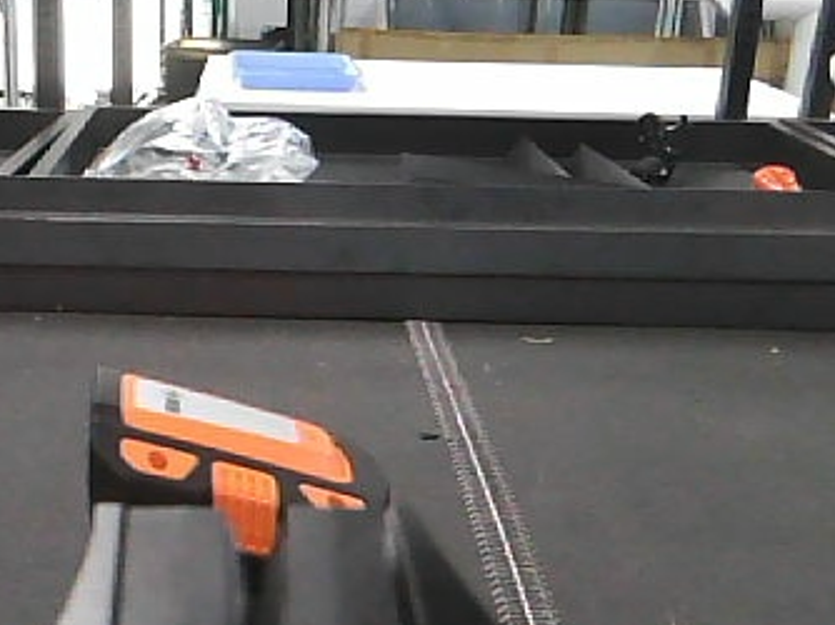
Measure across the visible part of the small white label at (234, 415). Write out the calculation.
True size ≈ 5.8 cm
Edge pixels: (136, 391), (298, 431)
Size in the image = √((298 − 136)² + (431 − 391)²) = 167 px
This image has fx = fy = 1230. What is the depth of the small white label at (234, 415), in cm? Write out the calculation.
Depth = focal length × true size ÷ size in the image = 1230 × 5.8 ÷ 167 = 42.7 cm
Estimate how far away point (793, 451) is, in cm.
77.6
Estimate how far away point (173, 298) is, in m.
0.99
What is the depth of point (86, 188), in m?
1.23
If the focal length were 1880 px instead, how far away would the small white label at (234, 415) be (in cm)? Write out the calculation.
Depth = focal length × true size ÷ size in the image = 1880 × 5.8 ÷ 167 = 65.3 cm
